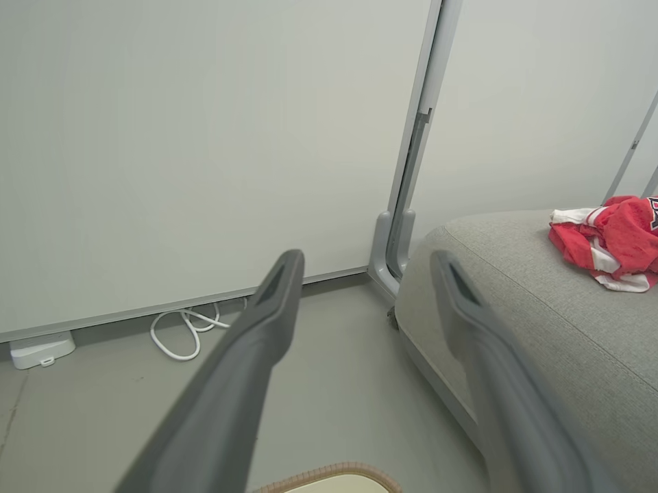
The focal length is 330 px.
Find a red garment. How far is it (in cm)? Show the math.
Pixel: (639, 238)
Opposite edges: (639, 198), (643, 290)
Span in the image = √((643 - 639)² + (290 - 198)²) = 92 px
Real span ≈ 12.3 cm
Distance from the camera = focal length × real span / span in the image = 330 × 12.3 / 92 = 44.1 cm
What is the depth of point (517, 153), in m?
1.007
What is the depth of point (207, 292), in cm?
69.7
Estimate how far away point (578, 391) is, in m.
0.366
